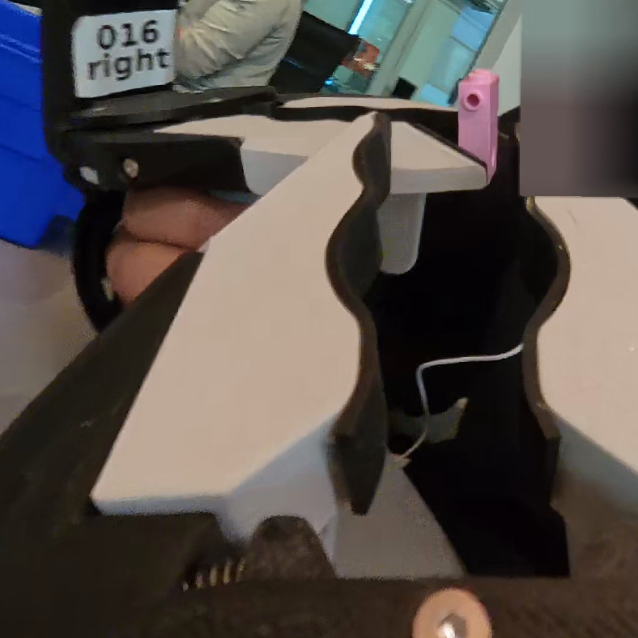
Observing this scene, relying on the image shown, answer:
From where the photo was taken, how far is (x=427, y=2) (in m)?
3.865

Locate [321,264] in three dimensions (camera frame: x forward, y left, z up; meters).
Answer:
(0.094, -0.001, 0.009)

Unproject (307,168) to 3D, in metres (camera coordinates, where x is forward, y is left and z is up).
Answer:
(0.113, 0.002, 0.027)

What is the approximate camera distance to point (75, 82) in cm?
24.1

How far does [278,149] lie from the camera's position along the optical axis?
0.170 meters

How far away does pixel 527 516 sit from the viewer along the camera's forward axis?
0.940 feet

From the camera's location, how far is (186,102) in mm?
227

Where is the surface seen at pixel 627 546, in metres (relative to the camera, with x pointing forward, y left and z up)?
(0.060, -0.028, -0.020)

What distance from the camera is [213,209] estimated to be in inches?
8.00

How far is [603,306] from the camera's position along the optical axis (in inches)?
3.19

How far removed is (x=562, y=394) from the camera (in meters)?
0.073

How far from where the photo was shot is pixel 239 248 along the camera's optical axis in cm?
9.9
